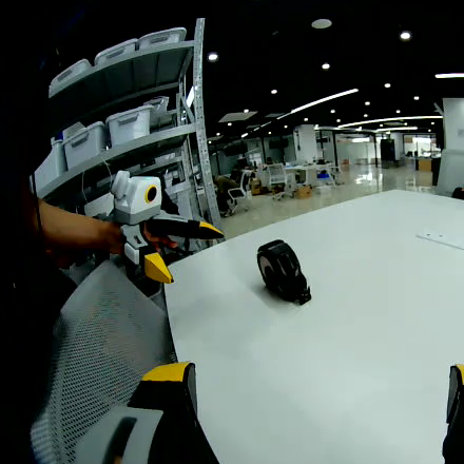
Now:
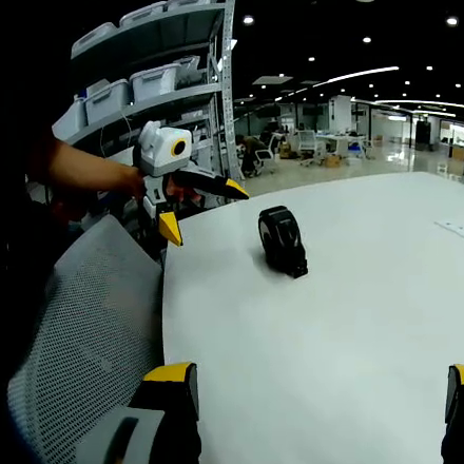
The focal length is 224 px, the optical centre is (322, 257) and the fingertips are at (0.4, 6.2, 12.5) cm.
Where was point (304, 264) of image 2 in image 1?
[307, 291]
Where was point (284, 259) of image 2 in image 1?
[287, 289]
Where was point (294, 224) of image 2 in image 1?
[293, 255]
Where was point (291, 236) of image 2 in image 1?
[293, 266]
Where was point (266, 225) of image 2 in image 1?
[267, 259]
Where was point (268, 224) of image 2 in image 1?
[269, 257]
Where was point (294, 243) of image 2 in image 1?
[295, 272]
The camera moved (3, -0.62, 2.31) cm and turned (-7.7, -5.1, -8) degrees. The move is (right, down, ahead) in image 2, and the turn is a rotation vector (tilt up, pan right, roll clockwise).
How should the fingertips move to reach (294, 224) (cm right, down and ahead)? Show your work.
Same point in image 1: (293, 255)
Lens distortion: small
Corrected for the turn = (293, 255) rotated by (7.7, 5.1, 8) degrees = (316, 222)
Disparity in x = 316 − 294 = 22 px
Pixels from centre = 316 − 322 = -6 px
Depth = (focal length × move right − pixels from centre × move ahead) ÷ disparity = (224 × 3 − (-6) × 2.31) ÷ 22 = (672 − (-13.86)) ÷ 22 = 685.86 ÷ 22 = 31.2 cm
Right of the camera ≈ -4.0 cm
Down from the camera ≈ -4.8 cm
Offset = (right, down, depth) − fingertips = (-4.0, -4.8, 31.2) − (0.4, 6.2, 12.5) = (-4.4, -11.0, 18.7) cm
Between the fingers? no
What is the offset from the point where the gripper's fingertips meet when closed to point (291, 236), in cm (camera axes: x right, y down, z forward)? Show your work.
Same point in image 1: (293, 266)
Lens distortion: small
Corrected for the turn = (293, 266) rotated by (7.7, 5.1, 8) degrees = (314, 233)
Disparity in x = 314 − 291 = 23 px
Pixels from centre = 314 − 322 = -8 px
Depth = (focal length × move right − pixels from centre × move ahead) ÷ disparity = (224 × 3 − (-8) × 2.31) ÷ 23 = (672 − (-18.48)) ÷ 23 = 690.48 ÷ 23 = 30.0 cm
Right of the camera = (x − centre x) × depth ÷ focal length = (291 − 322) × 30.0 ÷ 224 = -4.2 cm
Down from the camera = (y − centre y) × depth ÷ focal length = (236 − 257) × 30.0 ÷ 224 = -2.8 cm
Offset = (right, down, depth) − fingertips = (-4.2, -2.8, 30.0) − (0.4, 6.2, 12.5) = (-4.6, -9.0, 17.5) cm
Between the fingers? no
